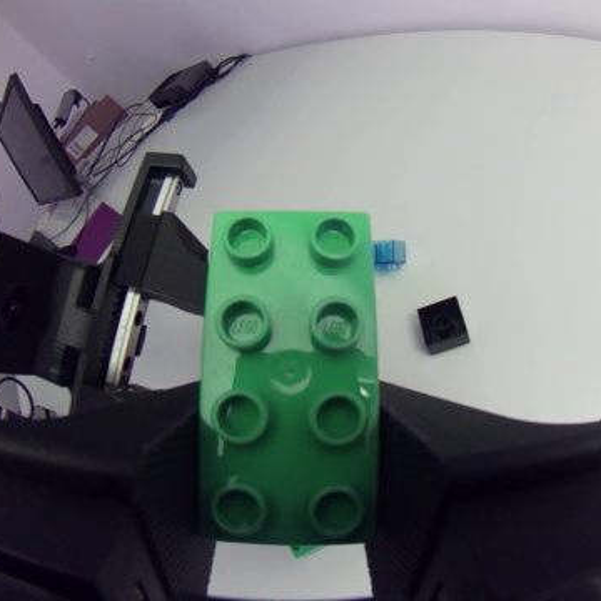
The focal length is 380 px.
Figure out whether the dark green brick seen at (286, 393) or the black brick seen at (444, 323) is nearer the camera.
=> dark green brick
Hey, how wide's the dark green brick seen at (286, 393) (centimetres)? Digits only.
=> 3.8
